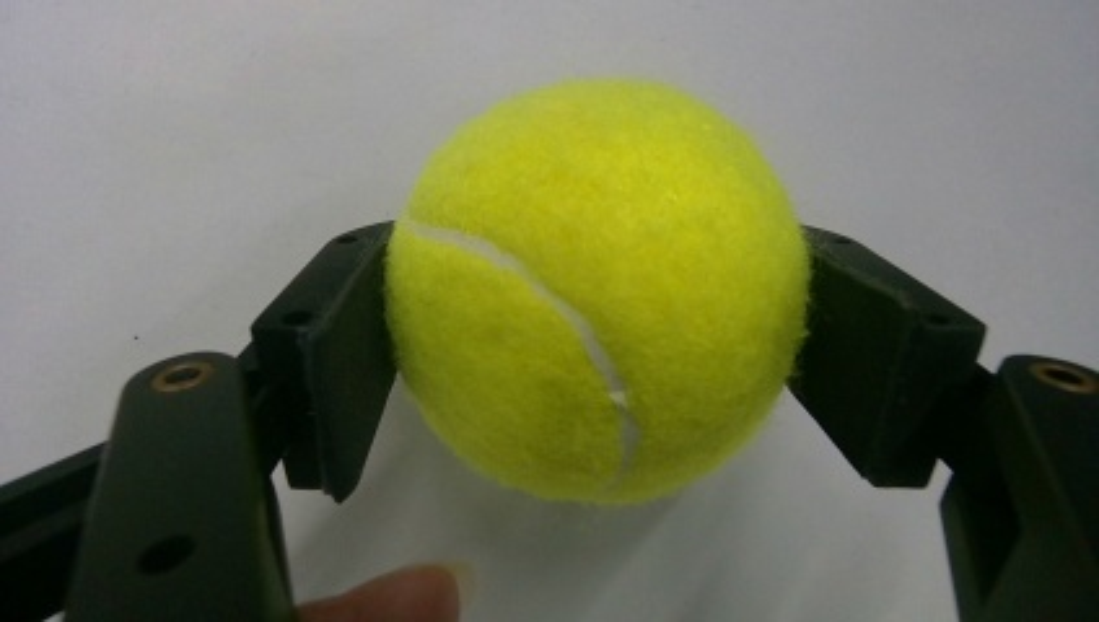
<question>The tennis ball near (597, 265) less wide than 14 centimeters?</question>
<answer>Yes</answer>
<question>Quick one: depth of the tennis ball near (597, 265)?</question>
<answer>~7.4 centimeters</answer>
